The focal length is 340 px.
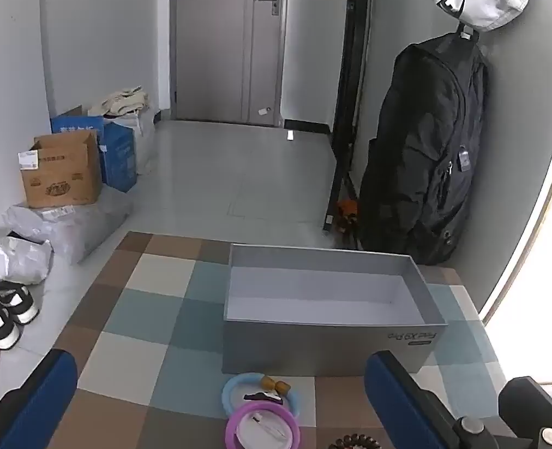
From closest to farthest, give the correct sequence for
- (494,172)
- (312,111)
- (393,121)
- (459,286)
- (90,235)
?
(459,286) → (494,172) → (393,121) → (90,235) → (312,111)

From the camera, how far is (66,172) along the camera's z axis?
94.0 centimetres

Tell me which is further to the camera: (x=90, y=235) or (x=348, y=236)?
(x=348, y=236)

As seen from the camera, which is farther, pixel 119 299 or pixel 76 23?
pixel 76 23

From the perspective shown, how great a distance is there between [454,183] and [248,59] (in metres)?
2.147

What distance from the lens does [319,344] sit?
9.29 inches

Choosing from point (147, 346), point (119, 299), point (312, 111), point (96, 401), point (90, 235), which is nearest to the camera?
point (96, 401)

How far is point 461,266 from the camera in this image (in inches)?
21.99

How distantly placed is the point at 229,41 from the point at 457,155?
219.0cm

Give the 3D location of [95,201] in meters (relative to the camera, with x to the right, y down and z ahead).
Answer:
(-0.614, -0.090, 1.036)

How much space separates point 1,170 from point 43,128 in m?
0.279

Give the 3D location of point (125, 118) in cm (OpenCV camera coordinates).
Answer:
(-63.5, -48.1, 131.7)

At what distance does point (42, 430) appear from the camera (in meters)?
0.060

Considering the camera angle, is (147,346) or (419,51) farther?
(419,51)

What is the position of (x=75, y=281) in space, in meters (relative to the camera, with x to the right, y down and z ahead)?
(-0.598, 0.161, 0.868)

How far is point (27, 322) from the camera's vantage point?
2.250 ft

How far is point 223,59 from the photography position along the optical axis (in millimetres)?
2269

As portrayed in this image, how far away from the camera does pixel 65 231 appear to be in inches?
35.78

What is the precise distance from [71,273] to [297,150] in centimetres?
155.5

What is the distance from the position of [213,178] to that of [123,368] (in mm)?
1409

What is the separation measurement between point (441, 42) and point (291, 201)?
1031 millimetres

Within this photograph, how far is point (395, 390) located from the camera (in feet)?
0.277

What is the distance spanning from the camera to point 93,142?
3.357 ft
